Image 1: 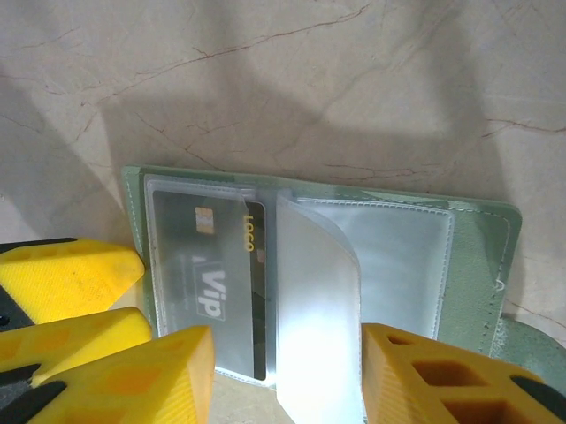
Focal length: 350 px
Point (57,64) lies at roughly 169 mm from the camera.
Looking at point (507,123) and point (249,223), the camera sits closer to point (507,123).
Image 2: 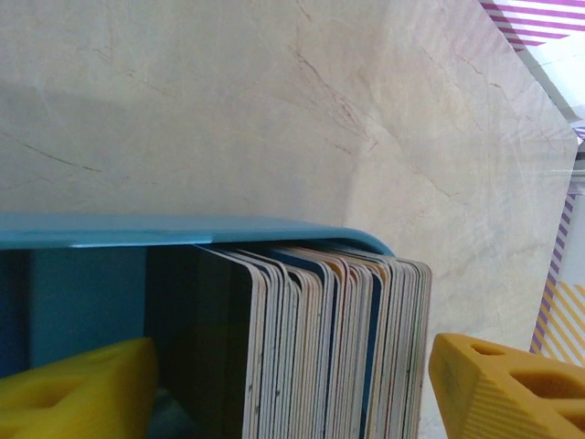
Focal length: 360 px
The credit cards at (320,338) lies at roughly 68 mm from the camera.
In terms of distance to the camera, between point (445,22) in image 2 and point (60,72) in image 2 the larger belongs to point (445,22) in image 2.
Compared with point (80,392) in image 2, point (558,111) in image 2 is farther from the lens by 207 mm.
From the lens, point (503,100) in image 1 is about 103 mm away.
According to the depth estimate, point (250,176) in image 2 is 125 mm from the camera.
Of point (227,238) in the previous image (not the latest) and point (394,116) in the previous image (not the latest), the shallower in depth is point (394,116) in the previous image (not the latest).
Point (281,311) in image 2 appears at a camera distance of 62 mm.
